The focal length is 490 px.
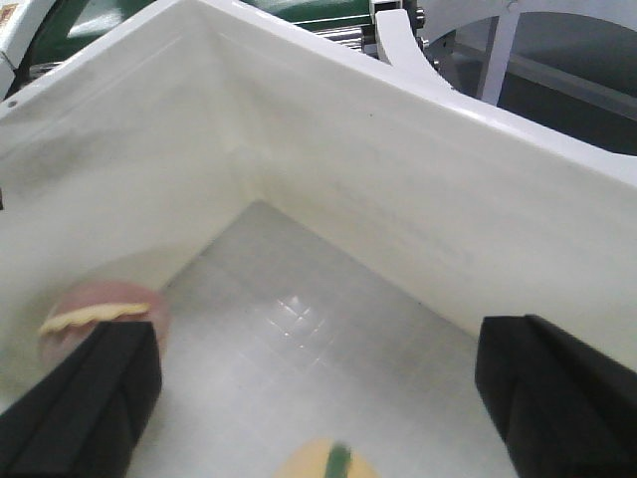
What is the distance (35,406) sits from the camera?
0.079 meters

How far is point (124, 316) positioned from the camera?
28.6 centimetres

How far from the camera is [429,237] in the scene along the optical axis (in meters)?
0.346

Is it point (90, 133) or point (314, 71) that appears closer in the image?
point (314, 71)

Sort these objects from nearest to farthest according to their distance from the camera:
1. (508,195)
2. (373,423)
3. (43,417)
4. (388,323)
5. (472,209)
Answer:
(43,417), (508,195), (472,209), (373,423), (388,323)

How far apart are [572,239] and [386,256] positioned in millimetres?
171

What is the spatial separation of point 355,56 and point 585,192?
143 mm

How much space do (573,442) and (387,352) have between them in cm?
34.6

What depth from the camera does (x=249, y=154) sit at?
0.445m

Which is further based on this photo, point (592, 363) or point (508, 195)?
point (508, 195)

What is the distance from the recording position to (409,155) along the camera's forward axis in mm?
301

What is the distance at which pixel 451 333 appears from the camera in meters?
0.414

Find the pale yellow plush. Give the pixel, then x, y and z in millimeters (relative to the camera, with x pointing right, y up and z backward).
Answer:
[328,462], at (6, -176, -363)

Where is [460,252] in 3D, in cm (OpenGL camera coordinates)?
(9.4, -2.0, -33.3)

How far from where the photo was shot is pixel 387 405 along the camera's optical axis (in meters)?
0.387

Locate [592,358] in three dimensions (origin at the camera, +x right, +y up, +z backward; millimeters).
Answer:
(48, -24, -88)

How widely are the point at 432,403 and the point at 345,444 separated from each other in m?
0.074

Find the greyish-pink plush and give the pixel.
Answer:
[104, 315]

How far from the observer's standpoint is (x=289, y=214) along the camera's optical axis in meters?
0.491
